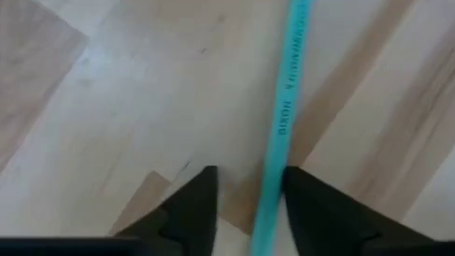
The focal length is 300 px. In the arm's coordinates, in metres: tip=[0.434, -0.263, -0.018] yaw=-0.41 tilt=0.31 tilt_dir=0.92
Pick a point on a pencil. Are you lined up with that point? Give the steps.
Pencil: pixel (285, 118)
Spot straight below the gripper: (254, 181)
Error right in the image: about 0.007 m
Error up in the image: about 0.024 m
Image right, in the arm's axes = (cos(yaw), sin(yaw)) = (cos(-0.41), sin(-0.41)) = (0.917, -0.399)
Image up, in the arm's axes = (-sin(yaw), cos(yaw)) = (0.399, 0.917)
Move = error right * image right + error up * image up = 0.007 * (0.917, -0.399) + 0.024 * (0.399, 0.917) = (0.016, 0.019) m
Goal = tip + move = (0.434, -0.263) + (0.016, 0.019) = (0.450, -0.244) m
Length of the move = sqrt(0.016^2 + 0.019^2) = 0.025 m
Lined up (within 0.02 m)? 0.025 >= 0.02, so no
